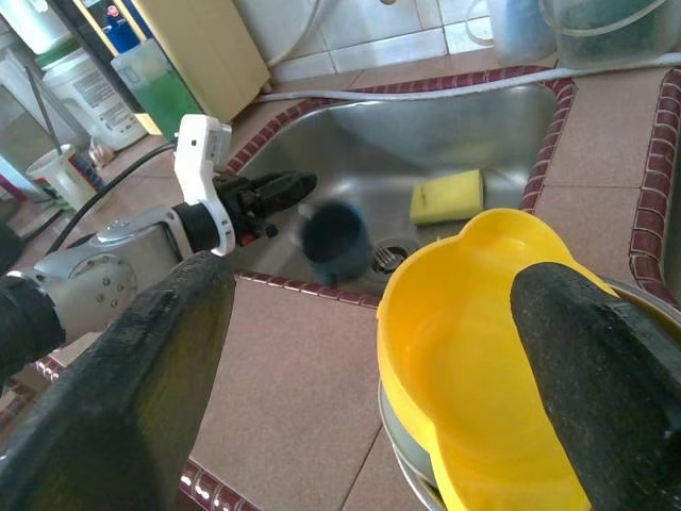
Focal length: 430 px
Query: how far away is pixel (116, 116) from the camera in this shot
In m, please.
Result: Roughly 0.820 meters.
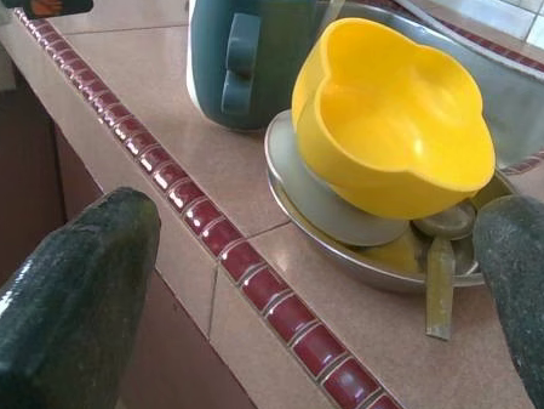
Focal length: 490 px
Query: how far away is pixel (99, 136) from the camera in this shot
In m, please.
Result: Roughly 0.344 meters.
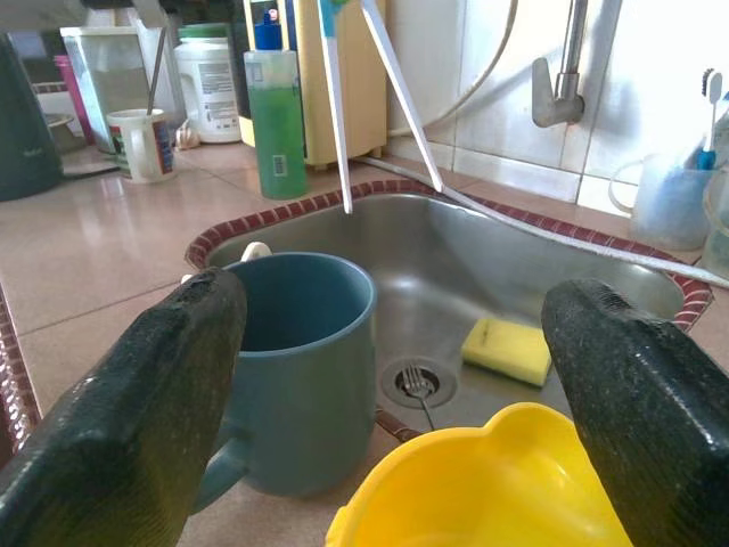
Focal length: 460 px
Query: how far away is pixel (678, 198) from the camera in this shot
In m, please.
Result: Roughly 0.415 meters.
